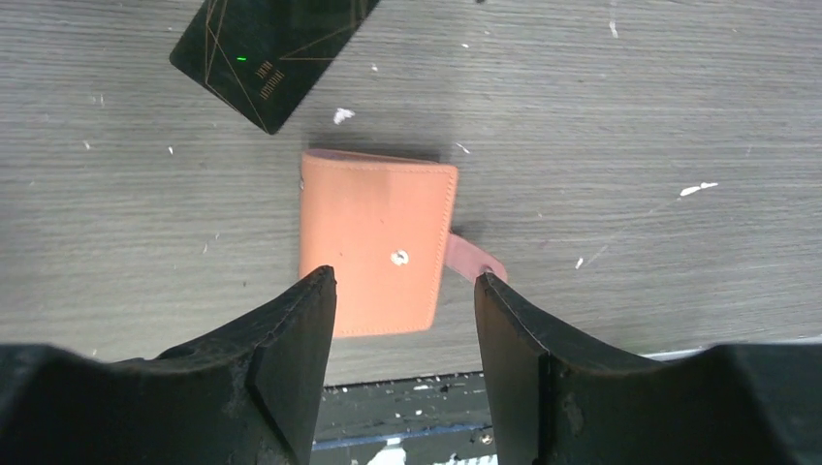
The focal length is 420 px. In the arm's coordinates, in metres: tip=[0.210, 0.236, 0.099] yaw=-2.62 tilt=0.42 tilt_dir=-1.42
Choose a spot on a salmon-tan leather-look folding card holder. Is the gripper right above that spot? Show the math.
Salmon-tan leather-look folding card holder: pixel (378, 199)
Going straight down, the gripper lands at: (384, 202)
Error right in the picture ≈ -0.003 m
Error up in the picture ≈ 0.001 m
Picture right, in the arm's axes = (cos(yaw), sin(yaw)) = (cos(-2.62), sin(-2.62)) = (-0.867, -0.498)
Picture up, in the arm's axes = (-sin(yaw), cos(yaw)) = (0.498, -0.867)
Move = error right · picture right + error up · picture up = -0.003 · (-0.867, -0.498) + 0.001 · (0.498, -0.867) = (0.003, 0.001) m
New position = tip + move = (0.210, 0.236) + (0.003, 0.001) = (0.213, 0.237) m
Length of the move = √(0.003² + 0.001²) = 0.003 m
Lined up (within 0.02 m)? 0.003 < 0.02, so yes
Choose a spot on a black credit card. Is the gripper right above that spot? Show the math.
Black credit card: pixel (258, 47)
Going straight down, the gripper lands at: (384, 202)
Error right in the picture ≈ -0.053 m
Error up in the picture ≈ 0.070 m
Picture right, in the arm's axes = (cos(yaw), sin(yaw)) = (cos(-2.62), sin(-2.62)) = (-0.867, -0.498)
Picture up, in the arm's axes = (-sin(yaw), cos(yaw)) = (0.498, -0.867)
Move = error right · picture right + error up · picture up = -0.053 · (-0.867, -0.498) + 0.070 · (0.498, -0.867) = (0.081, -0.034) m
New position = tip + move = (0.210, 0.236) + (0.081, -0.034) = (0.291, 0.202) m
Length of the move = √(0.081² + (-0.034)²) = 0.088 m
Lined up (within 0.02 m)? 0.088 ≥ 0.02, so no
